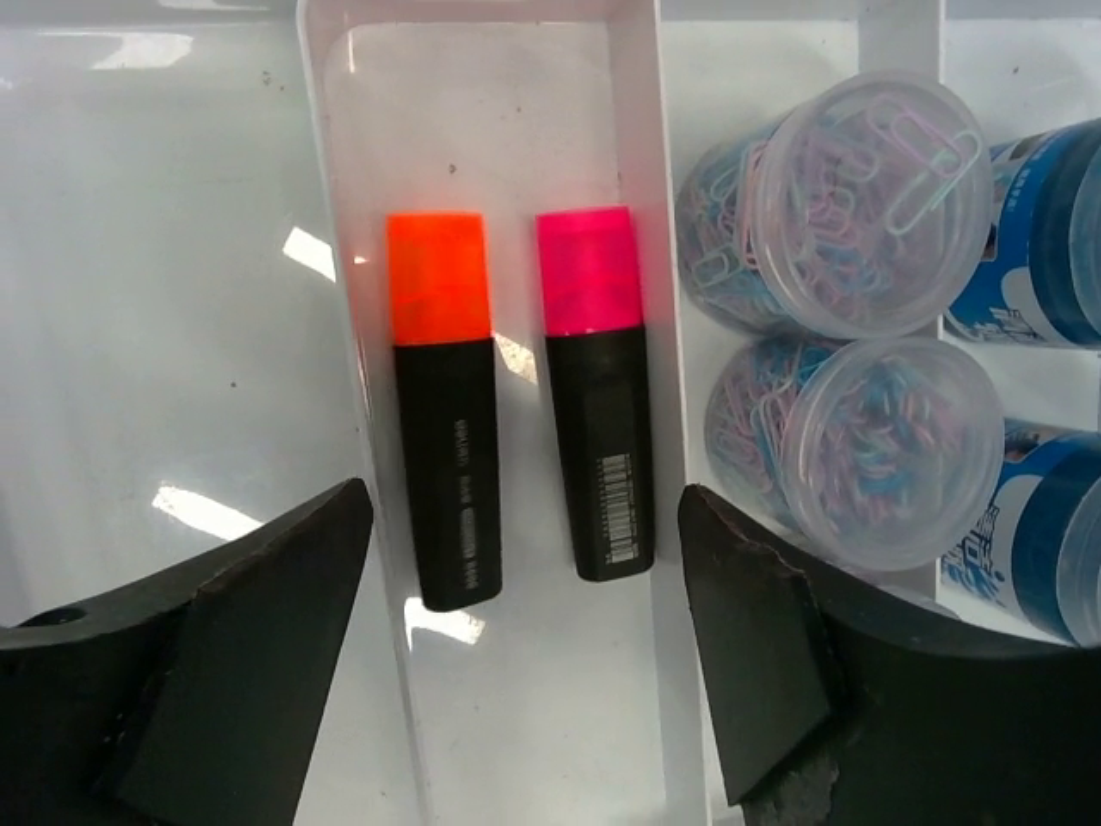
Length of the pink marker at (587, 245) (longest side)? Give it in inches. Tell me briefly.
Approximately 4in.
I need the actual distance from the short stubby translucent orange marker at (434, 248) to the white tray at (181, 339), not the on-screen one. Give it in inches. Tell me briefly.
roughly 3in
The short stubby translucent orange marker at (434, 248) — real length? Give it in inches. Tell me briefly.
Around 4in long.
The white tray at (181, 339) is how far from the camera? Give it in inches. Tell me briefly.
Maybe 7in.
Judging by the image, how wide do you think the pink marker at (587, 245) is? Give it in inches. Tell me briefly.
The pink marker at (587, 245): about 1in.
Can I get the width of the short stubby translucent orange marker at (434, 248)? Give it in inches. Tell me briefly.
Around 1in across.
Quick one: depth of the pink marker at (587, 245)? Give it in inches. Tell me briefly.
Around 7in.
